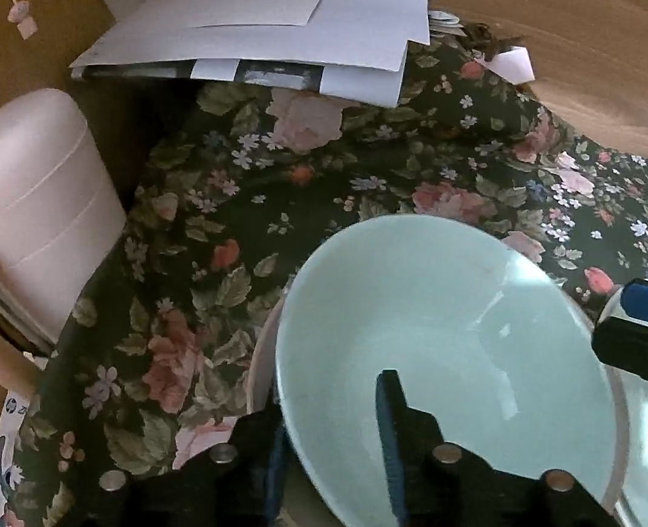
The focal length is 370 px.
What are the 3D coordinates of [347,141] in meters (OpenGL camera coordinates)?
(0.017, 0.090, -0.264)

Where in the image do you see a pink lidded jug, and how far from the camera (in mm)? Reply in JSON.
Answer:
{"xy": [25, 201], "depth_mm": 108}

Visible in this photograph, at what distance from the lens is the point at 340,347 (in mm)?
130

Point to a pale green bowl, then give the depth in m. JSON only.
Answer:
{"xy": [448, 334], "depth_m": 0.154}

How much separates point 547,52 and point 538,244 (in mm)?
240

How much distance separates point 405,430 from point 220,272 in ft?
0.56

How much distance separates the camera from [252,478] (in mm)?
72

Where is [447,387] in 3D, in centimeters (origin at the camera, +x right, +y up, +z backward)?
(5.0, -5.1, -14.1)

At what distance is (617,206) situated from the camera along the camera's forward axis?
0.928 ft

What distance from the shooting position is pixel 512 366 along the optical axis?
14.8cm

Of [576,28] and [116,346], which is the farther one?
[576,28]

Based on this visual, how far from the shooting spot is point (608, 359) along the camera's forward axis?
0.11m

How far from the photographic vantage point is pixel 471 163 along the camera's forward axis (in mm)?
303

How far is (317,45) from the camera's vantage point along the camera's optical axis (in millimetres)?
159

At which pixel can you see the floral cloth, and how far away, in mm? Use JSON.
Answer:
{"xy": [279, 189], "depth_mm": 268}

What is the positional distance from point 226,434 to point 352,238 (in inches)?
4.31

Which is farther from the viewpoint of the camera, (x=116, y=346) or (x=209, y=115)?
(x=209, y=115)

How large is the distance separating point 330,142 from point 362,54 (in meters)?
0.11

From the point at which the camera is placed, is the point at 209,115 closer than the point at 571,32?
Yes

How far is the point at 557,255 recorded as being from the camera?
0.24 m
